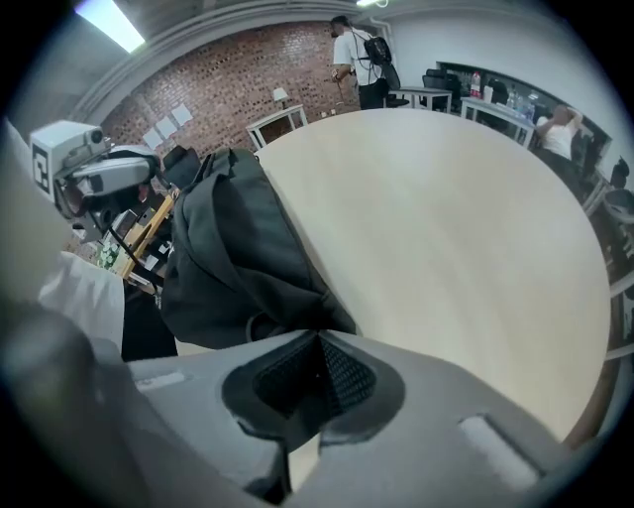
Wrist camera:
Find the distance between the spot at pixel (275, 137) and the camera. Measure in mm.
Around 2196 millimetres.
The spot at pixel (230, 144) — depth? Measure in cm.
Around 187.4 centimetres.
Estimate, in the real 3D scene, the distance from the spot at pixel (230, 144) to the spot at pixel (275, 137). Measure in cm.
Around 79.8 centimetres.
